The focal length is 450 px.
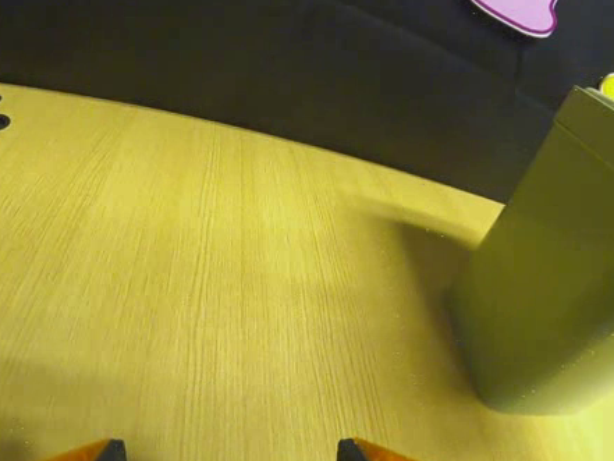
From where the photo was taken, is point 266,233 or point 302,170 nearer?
point 266,233

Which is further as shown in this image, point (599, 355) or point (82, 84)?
point (82, 84)

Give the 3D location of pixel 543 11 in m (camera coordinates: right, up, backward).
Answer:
(0.326, 0.324, -0.462)

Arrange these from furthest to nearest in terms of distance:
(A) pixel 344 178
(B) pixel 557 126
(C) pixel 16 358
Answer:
(A) pixel 344 178, (B) pixel 557 126, (C) pixel 16 358

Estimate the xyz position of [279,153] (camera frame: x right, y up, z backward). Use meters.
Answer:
(-0.038, 0.128, -0.647)

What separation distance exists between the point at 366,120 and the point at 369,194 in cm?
12.0

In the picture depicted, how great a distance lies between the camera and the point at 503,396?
1.156ft

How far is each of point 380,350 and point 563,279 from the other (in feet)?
0.574

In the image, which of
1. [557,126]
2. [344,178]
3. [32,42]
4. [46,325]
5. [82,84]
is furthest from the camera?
[344,178]

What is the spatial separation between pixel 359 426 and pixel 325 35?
48.1cm

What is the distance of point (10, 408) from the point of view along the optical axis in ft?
0.686

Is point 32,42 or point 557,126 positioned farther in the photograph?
point 32,42

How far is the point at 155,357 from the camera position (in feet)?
0.957

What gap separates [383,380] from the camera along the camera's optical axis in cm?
35.5

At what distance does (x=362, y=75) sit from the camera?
0.550 metres

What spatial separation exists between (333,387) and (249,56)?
0.446 m

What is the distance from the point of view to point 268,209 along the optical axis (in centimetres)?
51.0

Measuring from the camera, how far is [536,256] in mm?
351

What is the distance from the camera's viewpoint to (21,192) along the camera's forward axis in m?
0.376

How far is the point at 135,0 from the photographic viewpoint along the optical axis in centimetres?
44.3

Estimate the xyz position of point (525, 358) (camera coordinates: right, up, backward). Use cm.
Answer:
(18.8, -11.5, -33.0)

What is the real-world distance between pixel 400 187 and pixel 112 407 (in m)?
0.582

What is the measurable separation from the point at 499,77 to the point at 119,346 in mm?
584
